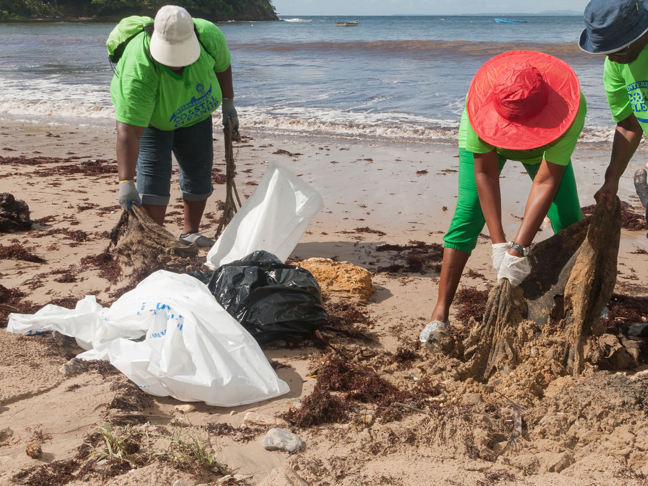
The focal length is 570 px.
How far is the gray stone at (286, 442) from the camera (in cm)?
204.3
